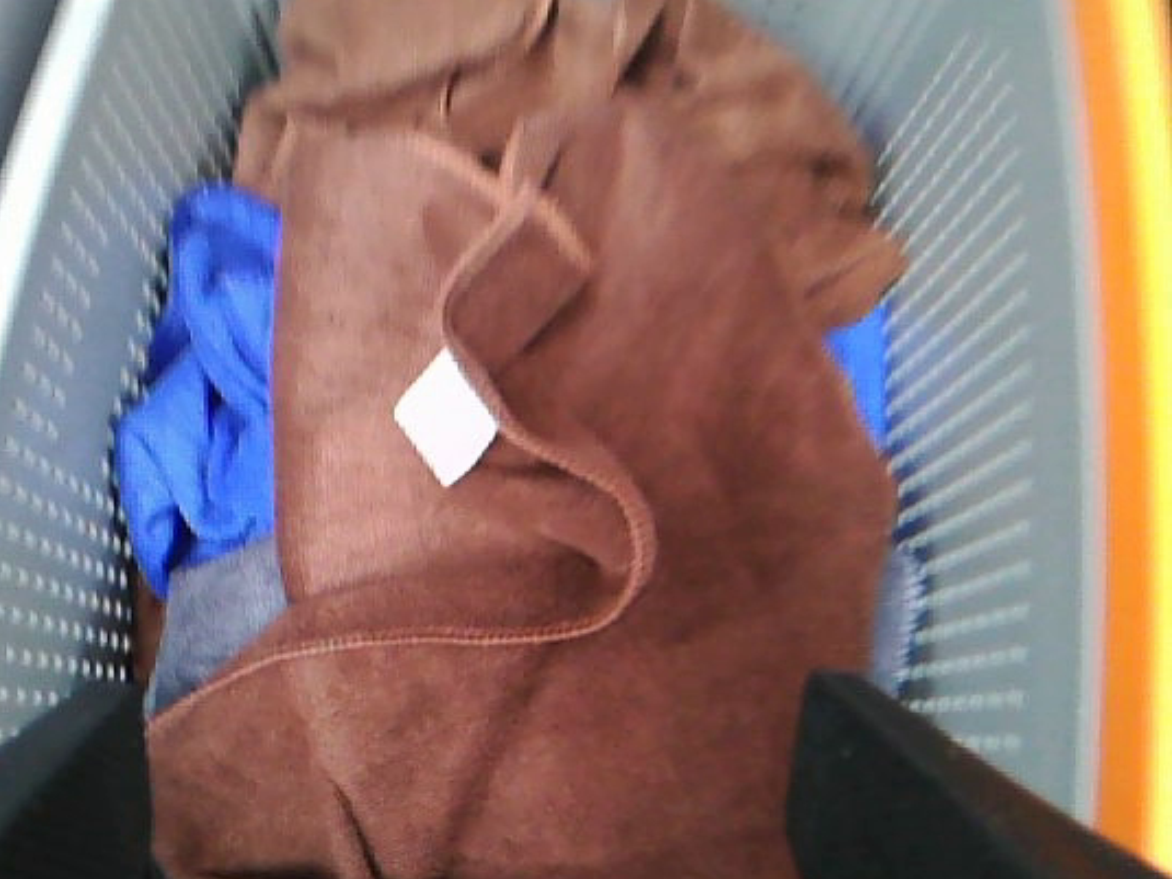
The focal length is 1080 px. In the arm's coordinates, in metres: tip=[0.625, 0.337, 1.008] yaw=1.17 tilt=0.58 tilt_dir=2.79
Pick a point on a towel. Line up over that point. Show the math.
Towel: at (515, 649)
Spot straight below the gripper: (471, 730)
Error right in the image ≈ 0.011 m
Error up in the image ≈ 0.021 m
Image right, in the arm's axes = (cos(yaw), sin(yaw)) = (cos(1.17), sin(1.17)) = (0.390, 0.921)
Image up, in the arm's axes = (-sin(yaw), cos(yaw)) = (-0.921, 0.390)
Move = error right × image right + error up × image up = 0.011 × (0.390, 0.921) + 0.021 × (-0.921, 0.390) = (-0.015, 0.018) m
Target = tip + move = (0.625, 0.337) + (-0.015, 0.018) = (0.610, 0.355) m
Distance to move = √((-0.015)² + 0.018²) = 0.023 m
Lined up already (within 0.02 m)? 0.023 ≥ 0.02, so no
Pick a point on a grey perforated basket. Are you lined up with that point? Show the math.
Grey perforated basket: at (33, 432)
Spot straight below the gripper: (471, 730)
Error right in the image ≈ -0.118 m
Error up in the image ≈ 0.075 m
Image right, in the arm's axes = (cos(yaw), sin(yaw)) = (cos(1.17), sin(1.17)) = (0.390, 0.921)
Image up, in the arm's axes = (-sin(yaw), cos(yaw)) = (-0.921, 0.390)
Move = error right × image right + error up × image up = -0.118 × (0.390, 0.921) + 0.075 × (-0.921, 0.390) = (-0.115, -0.079) m
Target = tip + move = (0.625, 0.337) + (-0.115, -0.079) = (0.510, 0.258) m
Distance to move = √((-0.115)² + (-0.079)²) = 0.140 m
Lined up (within 0.02 m)? 0.140 ≥ 0.02, so no
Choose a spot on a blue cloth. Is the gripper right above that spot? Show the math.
Blue cloth: at (209, 413)
Spot straight below the gripper: (471, 730)
Error right in the image ≈ -0.088 m
Error up in the image ≈ 0.100 m
Image right, in the arm's axes = (cos(yaw), sin(yaw)) = (cos(1.17), sin(1.17)) = (0.390, 0.921)
Image up, in the arm's axes = (-sin(yaw), cos(yaw)) = (-0.921, 0.390)
Move = error right × image right + error up × image up = -0.088 × (0.390, 0.921) + 0.100 × (-0.921, 0.390) = (-0.126, -0.042) m
Target = tip + move = (0.625, 0.337) + (-0.126, -0.042) = (0.499, 0.295) m
Distance to move = √((-0.126)² + (-0.042)²) = 0.133 m
Lined up (within 0.02 m)? 0.133 ≥ 0.02, so no
